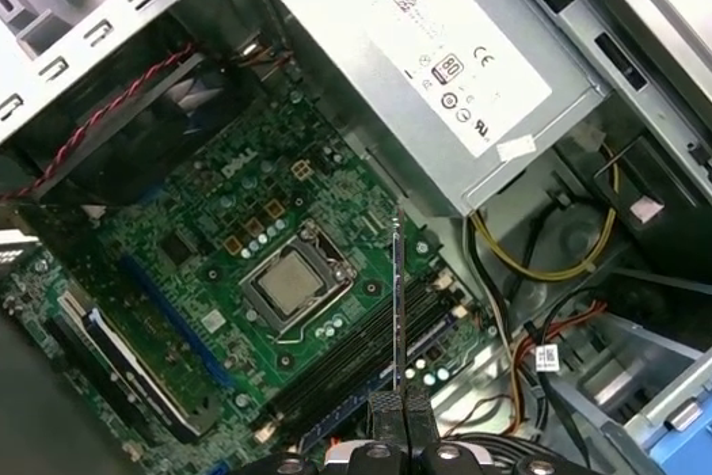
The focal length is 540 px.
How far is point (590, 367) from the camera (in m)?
0.366
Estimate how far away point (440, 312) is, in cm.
35.1
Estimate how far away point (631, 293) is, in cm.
31.7
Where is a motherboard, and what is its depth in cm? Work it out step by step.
Location: (213, 312)
Opposite edges: (67, 375), (391, 227)
Apparent size = √((391 - 67)² + (375 - 227)²) = 356 px
Real size ≈ 23.6 cm
Distance = focal length × real size / apparent size = 540 × 23.6 / 356 = 35.8 cm
